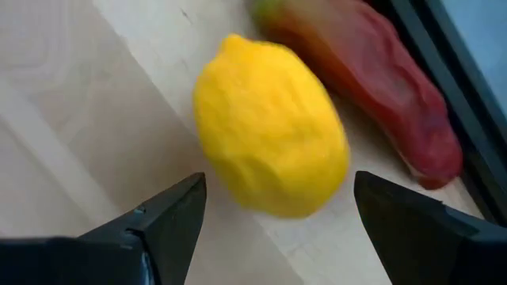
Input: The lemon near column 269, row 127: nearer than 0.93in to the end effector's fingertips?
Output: nope
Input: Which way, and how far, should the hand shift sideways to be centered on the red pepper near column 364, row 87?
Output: Roughly 2.9cm to the right for the red pepper near column 364, row 87.
